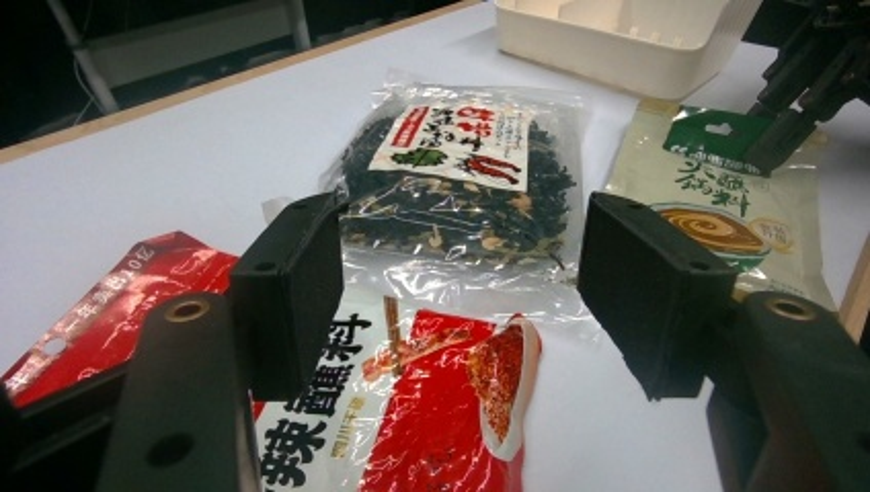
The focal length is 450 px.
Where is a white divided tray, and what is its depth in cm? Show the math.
Pixel: (616, 52)
Edges: (501, 51), (733, 51)
Span in pixels = 733 − 501 = 232 px
Real span ≈ 22.3 cm
Depth = focal length × real span ÷ span in pixels = 450 × 22.3 ÷ 232 = 43.3 cm
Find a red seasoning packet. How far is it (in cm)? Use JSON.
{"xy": [442, 408], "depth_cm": 18.0}
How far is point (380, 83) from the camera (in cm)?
45.1
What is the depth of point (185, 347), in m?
0.064
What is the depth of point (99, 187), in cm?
32.2
